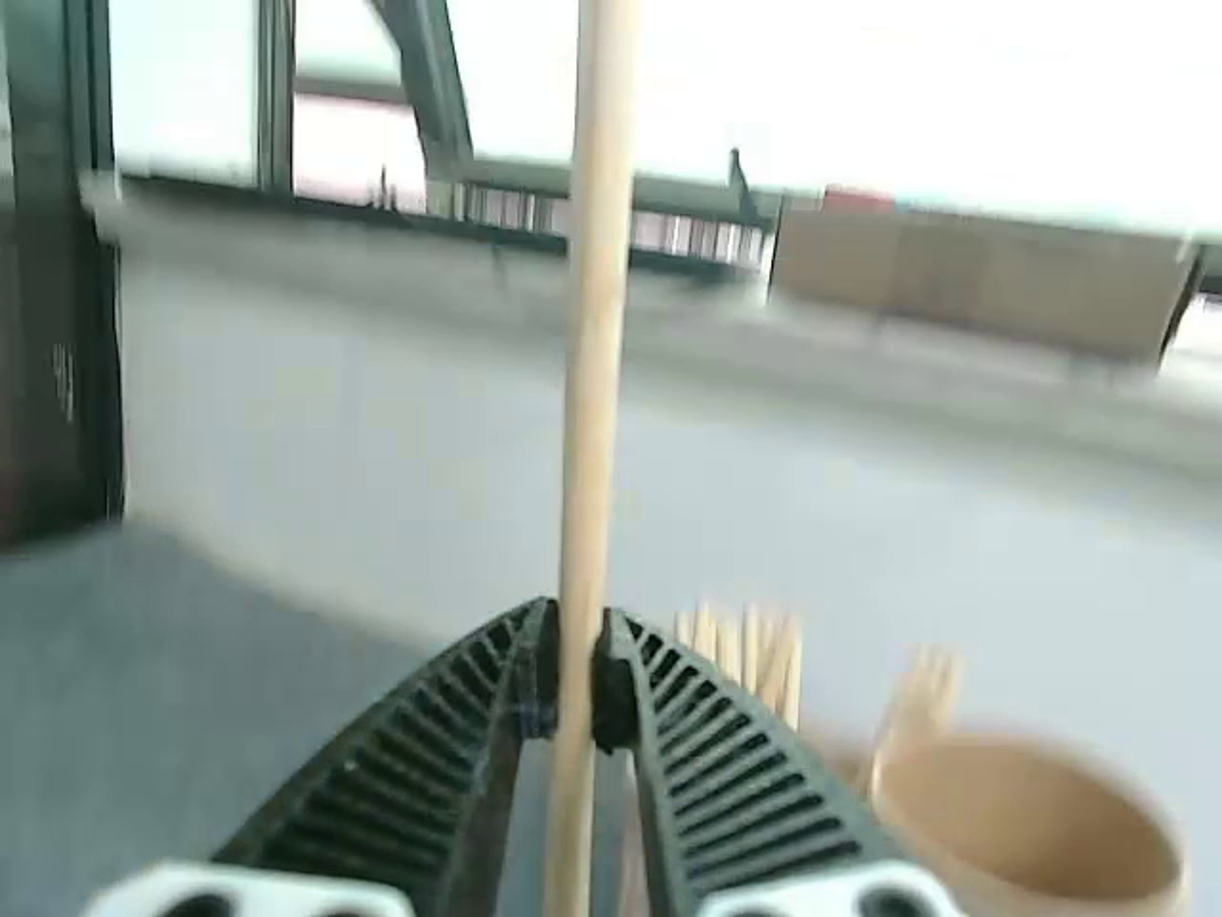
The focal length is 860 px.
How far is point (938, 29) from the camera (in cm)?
68.1
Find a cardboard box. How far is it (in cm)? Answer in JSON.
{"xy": [1083, 291], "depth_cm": 35.8}
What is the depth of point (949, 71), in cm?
69.1
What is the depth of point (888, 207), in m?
0.40
